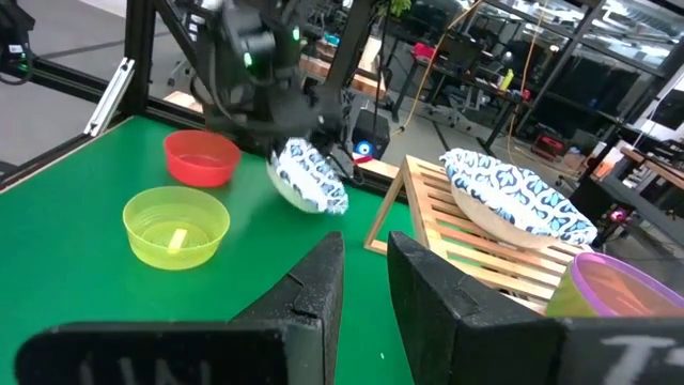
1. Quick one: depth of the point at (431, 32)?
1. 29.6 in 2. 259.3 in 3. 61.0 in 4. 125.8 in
4. 125.8 in
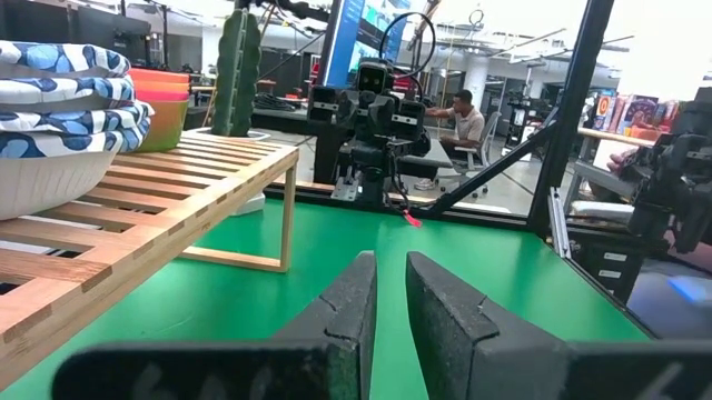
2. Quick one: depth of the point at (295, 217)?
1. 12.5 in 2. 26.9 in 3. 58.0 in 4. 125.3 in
2. 26.9 in
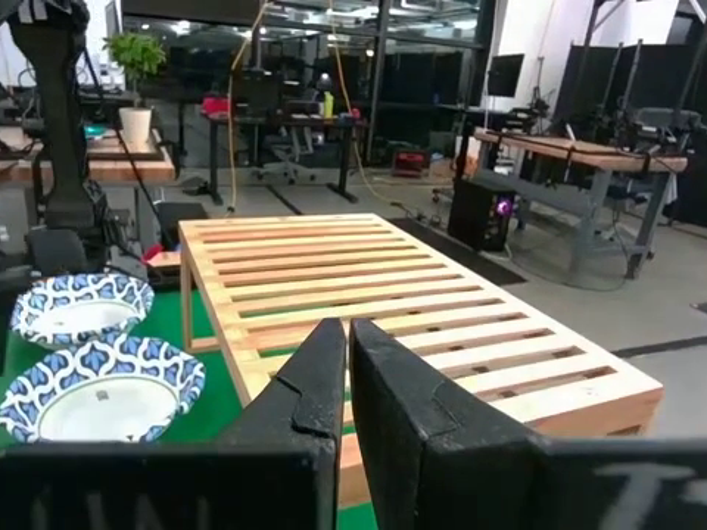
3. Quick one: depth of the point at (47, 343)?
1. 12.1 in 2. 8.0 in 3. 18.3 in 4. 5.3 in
3. 18.3 in
